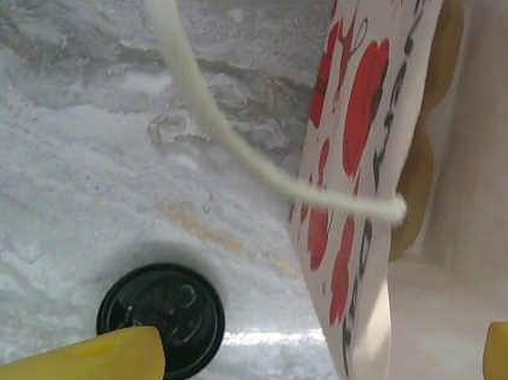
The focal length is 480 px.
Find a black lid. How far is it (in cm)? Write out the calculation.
Position in the image: (167, 296)
Edges: (118, 280), (215, 354)
Span in pixels = √((215 − 118)² + (354 − 280)²) = 122 px
Physical span ≈ 8.9 cm
Distance = focal length × physical span ÷ span in pixels = 480 × 8.9 ÷ 122 = 35.0 cm
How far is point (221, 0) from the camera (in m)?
0.353
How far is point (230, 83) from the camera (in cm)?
35.9
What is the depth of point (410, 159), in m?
0.353
